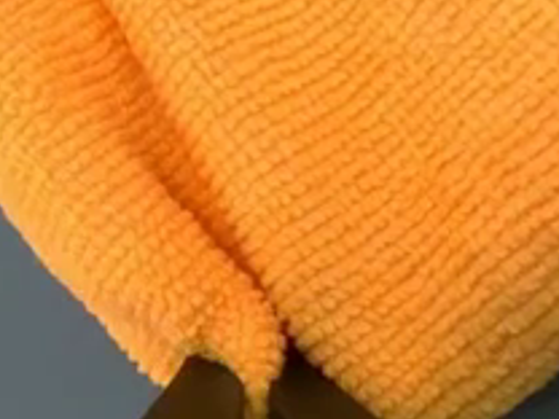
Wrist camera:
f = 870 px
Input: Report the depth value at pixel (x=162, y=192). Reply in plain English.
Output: From the viewpoint of this photo, pixel (x=162, y=192) is 10.5 centimetres away.
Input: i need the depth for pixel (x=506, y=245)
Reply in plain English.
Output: From the viewpoint of this photo, pixel (x=506, y=245) is 9.6 centimetres away.
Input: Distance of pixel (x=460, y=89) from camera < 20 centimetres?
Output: yes
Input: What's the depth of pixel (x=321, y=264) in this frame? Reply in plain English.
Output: By my estimate, pixel (x=321, y=264) is 10.1 centimetres from the camera.
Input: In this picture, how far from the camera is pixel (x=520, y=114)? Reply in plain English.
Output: The distance from the camera to pixel (x=520, y=114) is 9.8 centimetres.
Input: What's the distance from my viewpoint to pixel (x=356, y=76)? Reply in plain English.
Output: The distance from the camera to pixel (x=356, y=76) is 10.6 centimetres.
